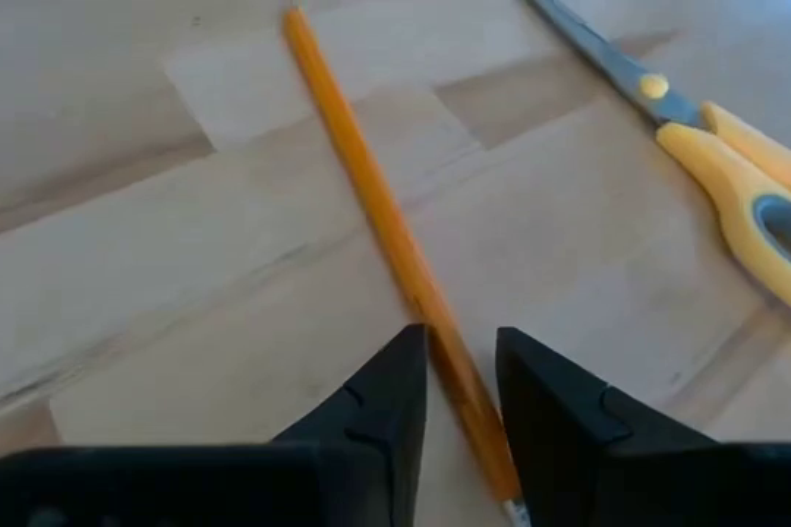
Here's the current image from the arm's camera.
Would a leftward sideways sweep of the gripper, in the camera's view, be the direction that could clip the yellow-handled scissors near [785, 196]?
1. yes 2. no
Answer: 2.
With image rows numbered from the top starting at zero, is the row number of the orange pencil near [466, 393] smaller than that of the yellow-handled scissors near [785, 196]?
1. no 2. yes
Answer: 1.
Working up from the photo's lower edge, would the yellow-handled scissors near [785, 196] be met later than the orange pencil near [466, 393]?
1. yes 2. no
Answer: 1.
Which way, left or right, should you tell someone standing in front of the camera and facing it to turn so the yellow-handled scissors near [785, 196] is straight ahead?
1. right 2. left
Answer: 2.
